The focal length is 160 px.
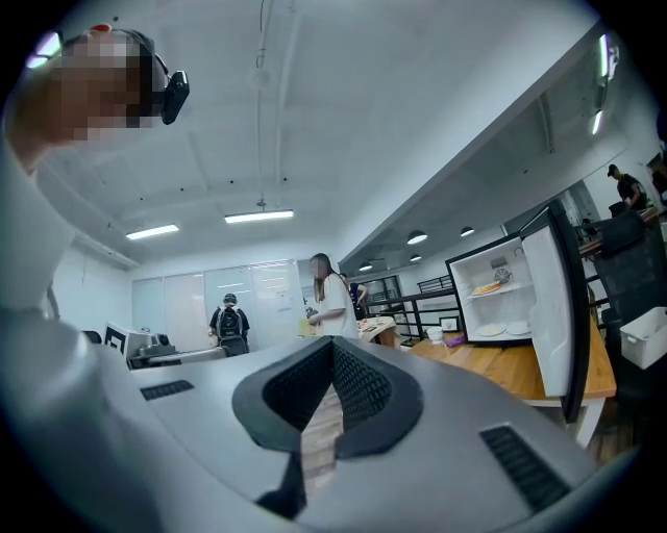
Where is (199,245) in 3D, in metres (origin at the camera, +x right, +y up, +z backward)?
(-3.397, 0.428, -3.226)

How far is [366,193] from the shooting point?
2685mm

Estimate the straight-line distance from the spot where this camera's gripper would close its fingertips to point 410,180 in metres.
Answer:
2.195

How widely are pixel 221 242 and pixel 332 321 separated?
3619 mm

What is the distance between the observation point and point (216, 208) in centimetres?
318.6

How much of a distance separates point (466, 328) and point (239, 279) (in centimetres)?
398.6

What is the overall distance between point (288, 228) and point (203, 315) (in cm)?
298.2

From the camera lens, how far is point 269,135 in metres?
2.050

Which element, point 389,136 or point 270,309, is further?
point 270,309

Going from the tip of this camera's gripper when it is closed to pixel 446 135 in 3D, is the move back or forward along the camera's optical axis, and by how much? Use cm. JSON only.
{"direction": "forward", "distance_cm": 104.8}

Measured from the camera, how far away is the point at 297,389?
0.223 ft

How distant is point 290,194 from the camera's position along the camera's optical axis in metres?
3.412

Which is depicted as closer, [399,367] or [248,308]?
[399,367]

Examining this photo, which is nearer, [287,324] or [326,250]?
[287,324]

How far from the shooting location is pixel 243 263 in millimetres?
3449

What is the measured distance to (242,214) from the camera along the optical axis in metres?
2.431

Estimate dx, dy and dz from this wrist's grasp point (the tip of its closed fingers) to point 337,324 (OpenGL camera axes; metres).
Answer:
(0.022, -0.501, -1.246)

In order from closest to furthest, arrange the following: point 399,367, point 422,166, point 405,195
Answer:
1. point 399,367
2. point 422,166
3. point 405,195

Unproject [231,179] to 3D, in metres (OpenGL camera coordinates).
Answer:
(-2.048, 1.639, -2.588)

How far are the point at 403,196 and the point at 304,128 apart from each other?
1.930m

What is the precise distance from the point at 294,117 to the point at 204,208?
9.517 ft

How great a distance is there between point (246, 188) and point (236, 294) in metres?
2.343

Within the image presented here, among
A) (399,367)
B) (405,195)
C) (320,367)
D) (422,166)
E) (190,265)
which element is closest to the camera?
(399,367)

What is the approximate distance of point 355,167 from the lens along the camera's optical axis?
279.8cm

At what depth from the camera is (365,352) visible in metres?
0.082

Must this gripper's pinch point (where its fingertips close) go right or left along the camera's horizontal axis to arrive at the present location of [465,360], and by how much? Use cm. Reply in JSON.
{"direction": "right", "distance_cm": 61.1}

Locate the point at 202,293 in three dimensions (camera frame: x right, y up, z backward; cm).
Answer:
(-313.0, -72.8, -304.9)
